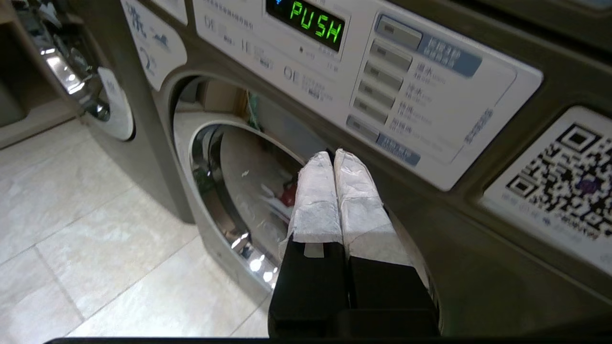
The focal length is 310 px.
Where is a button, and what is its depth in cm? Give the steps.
Position in the image: (398, 59)
Endpoints: (371, 46), (410, 64)
Apparent size = √((410 − 371)² + (64 − 46)²) = 43 px
Physical size ≈ 2.7 cm
Depth = focal length × physical size ÷ apparent size = 310 × 2.7 ÷ 43 = 19.5 cm
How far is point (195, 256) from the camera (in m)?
1.080
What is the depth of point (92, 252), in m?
1.049
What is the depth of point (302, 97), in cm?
26.9
